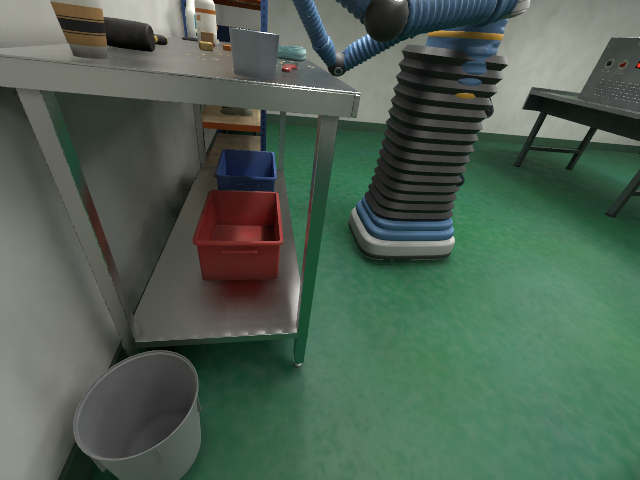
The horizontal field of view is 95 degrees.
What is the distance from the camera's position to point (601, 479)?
870mm

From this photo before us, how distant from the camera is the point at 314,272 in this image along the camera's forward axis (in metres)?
0.797

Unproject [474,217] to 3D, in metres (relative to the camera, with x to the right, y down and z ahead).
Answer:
(1.171, -0.170, 2.225)

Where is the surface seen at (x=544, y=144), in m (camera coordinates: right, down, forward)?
(3.537, -1.505, 4.626)

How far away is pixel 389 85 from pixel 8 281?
13.504ft

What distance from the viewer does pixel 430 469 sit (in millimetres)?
840

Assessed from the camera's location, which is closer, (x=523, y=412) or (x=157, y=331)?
(x=157, y=331)

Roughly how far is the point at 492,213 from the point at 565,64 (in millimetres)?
3360

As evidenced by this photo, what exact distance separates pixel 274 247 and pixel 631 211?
348.5cm

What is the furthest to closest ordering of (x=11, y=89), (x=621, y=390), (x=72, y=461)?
(x=621, y=390) > (x=72, y=461) > (x=11, y=89)

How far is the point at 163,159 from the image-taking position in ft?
4.347

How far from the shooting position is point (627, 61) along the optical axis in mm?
2429

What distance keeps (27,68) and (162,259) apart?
0.788m

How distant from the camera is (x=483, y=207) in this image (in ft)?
7.866

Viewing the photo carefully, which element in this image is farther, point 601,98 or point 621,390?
point 601,98

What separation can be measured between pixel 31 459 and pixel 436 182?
1.580m

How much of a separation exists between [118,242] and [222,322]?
0.405 meters

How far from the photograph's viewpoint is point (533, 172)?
3.374 metres

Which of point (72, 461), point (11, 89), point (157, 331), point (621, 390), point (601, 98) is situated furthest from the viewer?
point (601, 98)

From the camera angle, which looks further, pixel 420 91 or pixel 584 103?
pixel 584 103

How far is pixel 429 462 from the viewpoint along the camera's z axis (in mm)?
854

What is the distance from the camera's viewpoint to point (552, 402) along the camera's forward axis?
105.4cm

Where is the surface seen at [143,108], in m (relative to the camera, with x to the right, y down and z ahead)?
(-0.660, -0.492, 1.098)
